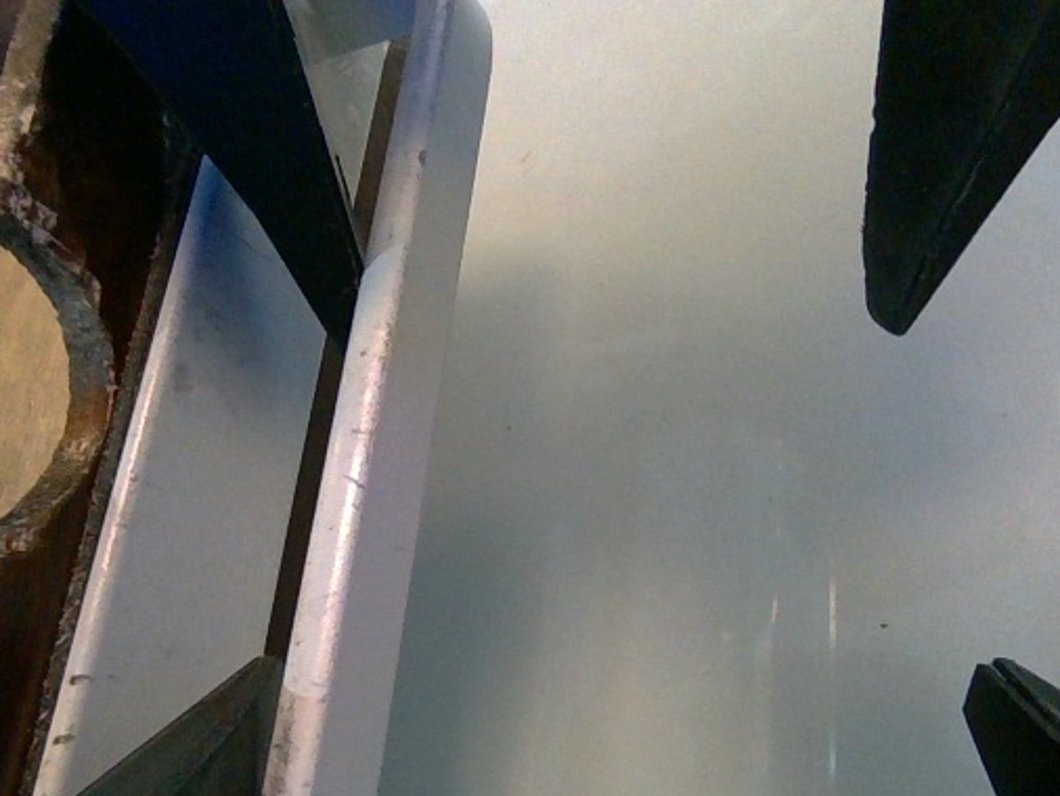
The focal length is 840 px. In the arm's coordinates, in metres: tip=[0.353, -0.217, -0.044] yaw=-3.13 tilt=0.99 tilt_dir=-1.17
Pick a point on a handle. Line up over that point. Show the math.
Handle: pixel (369, 505)
Going straight down, the gripper lands at: (843, 770)
Gap right in the image ~ -0.020 m
Gap up in the image ~ 0.018 m
Image right, in the arm's axes = (cos(yaw), sin(yaw)) = (cos(-3.13), sin(-3.13)) = (-1.000, -0.012)
Image up, in the arm's axes = (-sin(yaw), cos(yaw)) = (0.012, -1.000)
Move = gap right * image right + gap up * image up = -0.020 * (-1.000, -0.012) + 0.018 * (0.012, -1.000) = (0.020, -0.018) m
Goal = tip + move = (0.353, -0.217) + (0.020, -0.018) = (0.373, -0.235) m
Distance to move = sqrt(0.020**2 + (-0.018)**2) = 0.027 m
Already lined up (within 0.02 m)? 0.027 >= 0.02, so no
